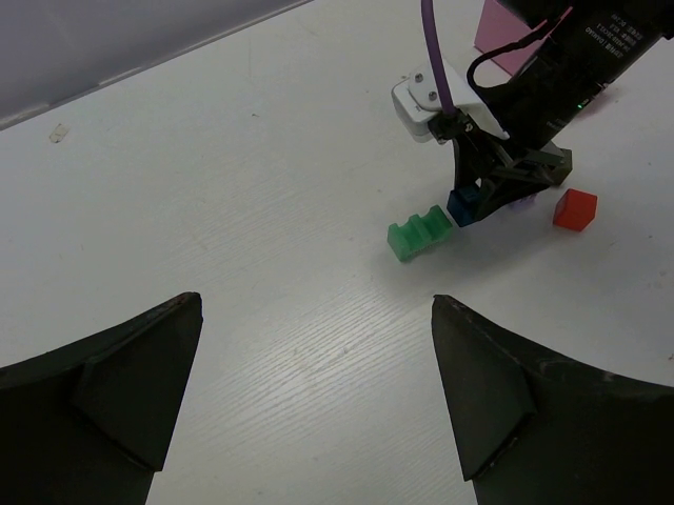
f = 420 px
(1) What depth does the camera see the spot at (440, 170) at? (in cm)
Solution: 48.4 centimeters.
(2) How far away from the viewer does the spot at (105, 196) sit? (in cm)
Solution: 50.1 centimeters.
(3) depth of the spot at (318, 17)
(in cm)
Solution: 62.0 centimeters.
